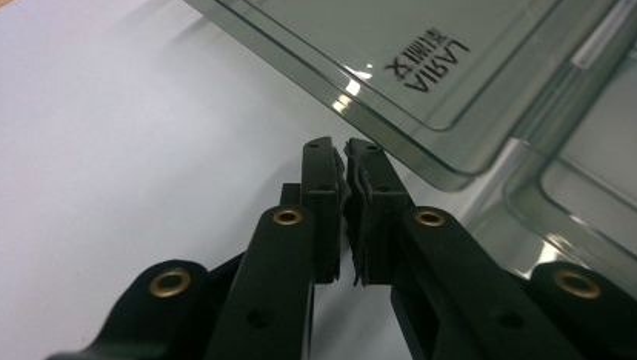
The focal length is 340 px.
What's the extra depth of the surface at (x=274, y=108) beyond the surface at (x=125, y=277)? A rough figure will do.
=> 27 millimeters
